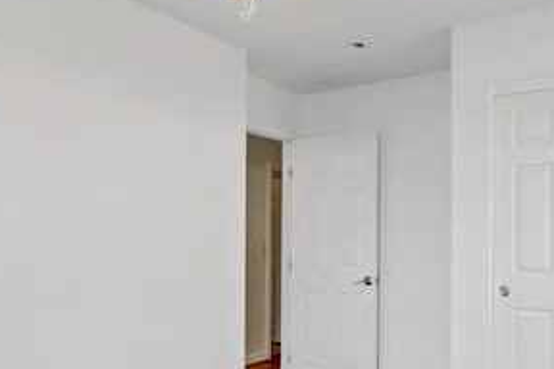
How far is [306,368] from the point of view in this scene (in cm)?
461

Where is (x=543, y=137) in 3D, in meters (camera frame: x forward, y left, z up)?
(2.98, -1.45, 0.27)

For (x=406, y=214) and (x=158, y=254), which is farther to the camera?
(x=406, y=214)

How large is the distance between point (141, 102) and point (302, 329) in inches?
88.2

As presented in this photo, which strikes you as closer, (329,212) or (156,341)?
(156,341)

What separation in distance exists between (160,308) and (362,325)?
166cm

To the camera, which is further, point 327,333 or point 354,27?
point 327,333

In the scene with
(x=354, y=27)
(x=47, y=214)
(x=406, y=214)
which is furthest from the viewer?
(x=406, y=214)

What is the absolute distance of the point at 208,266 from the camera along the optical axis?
12.1ft

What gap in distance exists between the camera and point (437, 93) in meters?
4.28

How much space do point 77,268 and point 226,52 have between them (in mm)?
1641

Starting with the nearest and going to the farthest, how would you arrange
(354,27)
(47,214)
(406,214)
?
(47,214) → (354,27) → (406,214)

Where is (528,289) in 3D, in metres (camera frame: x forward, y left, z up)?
(2.95, -1.38, -0.57)

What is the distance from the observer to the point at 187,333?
3.53 meters

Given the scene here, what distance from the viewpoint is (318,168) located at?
4.75m

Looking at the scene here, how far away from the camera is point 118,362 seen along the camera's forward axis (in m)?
3.17

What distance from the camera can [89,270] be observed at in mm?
3099

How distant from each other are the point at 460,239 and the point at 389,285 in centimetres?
127

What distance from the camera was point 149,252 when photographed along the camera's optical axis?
3.38 metres

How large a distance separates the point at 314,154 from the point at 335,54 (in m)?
0.99

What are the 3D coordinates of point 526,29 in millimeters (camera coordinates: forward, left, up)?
(3089, -1372, 858)

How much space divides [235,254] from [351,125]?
5.08 feet

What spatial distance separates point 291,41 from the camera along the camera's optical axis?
382cm
